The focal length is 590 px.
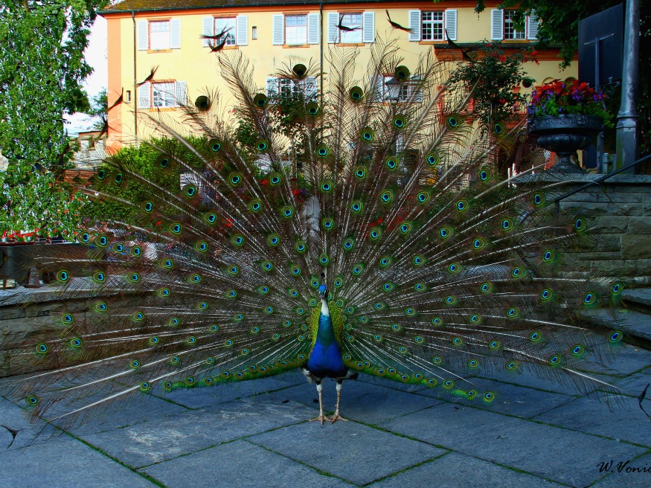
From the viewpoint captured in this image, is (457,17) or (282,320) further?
(457,17)

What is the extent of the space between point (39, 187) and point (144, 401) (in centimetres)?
1408

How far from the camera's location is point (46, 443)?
373 centimetres

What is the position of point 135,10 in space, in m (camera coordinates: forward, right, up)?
(27.84, -8.99, 11.04)

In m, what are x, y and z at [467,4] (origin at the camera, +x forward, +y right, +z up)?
(26.55, 6.31, 10.66)

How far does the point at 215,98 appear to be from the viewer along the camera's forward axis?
4.25m

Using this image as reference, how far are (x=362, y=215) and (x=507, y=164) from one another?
1.15 meters

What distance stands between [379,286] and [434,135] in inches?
45.3

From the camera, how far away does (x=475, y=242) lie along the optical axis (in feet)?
13.2

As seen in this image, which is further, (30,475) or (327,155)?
(327,155)

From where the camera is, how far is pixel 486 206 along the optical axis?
13.6 feet

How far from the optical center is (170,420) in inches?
165

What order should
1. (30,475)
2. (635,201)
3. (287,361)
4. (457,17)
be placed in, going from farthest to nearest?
(457,17), (635,201), (287,361), (30,475)

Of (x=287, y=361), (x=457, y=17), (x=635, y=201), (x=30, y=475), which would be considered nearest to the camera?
(x=30, y=475)

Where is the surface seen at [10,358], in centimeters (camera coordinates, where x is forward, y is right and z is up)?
(521, -279, -102)

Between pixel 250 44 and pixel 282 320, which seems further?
pixel 250 44

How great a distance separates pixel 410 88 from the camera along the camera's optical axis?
416 cm

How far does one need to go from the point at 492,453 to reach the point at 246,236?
2.08m

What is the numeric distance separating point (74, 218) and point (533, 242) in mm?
3257

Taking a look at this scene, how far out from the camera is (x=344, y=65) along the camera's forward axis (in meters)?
4.16

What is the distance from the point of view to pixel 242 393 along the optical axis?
4.86 metres

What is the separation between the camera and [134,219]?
4116 mm

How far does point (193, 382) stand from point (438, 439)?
1593 mm
